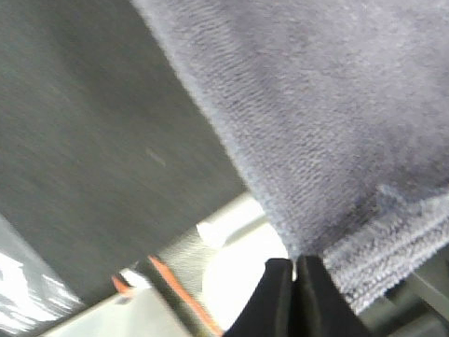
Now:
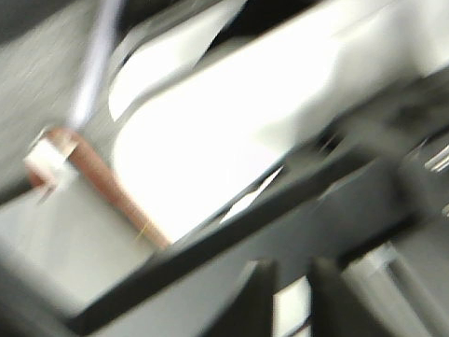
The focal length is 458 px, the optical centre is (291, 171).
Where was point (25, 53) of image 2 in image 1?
[194, 249]
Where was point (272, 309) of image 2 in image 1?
on the gripper
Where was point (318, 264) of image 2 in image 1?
on the gripper
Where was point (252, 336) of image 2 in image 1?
on the gripper
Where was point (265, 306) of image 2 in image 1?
on the gripper
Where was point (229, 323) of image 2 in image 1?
on the gripper
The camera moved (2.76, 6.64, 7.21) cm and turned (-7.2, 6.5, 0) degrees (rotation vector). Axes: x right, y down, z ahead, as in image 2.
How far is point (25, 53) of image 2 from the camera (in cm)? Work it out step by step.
Match in image 1: (194, 249)
Lens distortion: small
With the camera's turn undone = (194, 249) rotated by (7.2, -6.5, 0) degrees = (140, 192)
Parallax in y = 192 - 53 = 139 px
Pixels from centre = 192 - 171 = 21 px
Depth = (focal length * move down - pixels from centre * move ahead) / parallax = (458 * 6.64 - 21 * 7.21) / 139 = (3041.12 - 151.41) / 139 = 2889.71 / 139 = 20.8 cm
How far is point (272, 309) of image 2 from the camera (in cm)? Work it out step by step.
Match in image 1: it moves with the camera, so can't triangulate
Estimated depth: about 9.3 cm
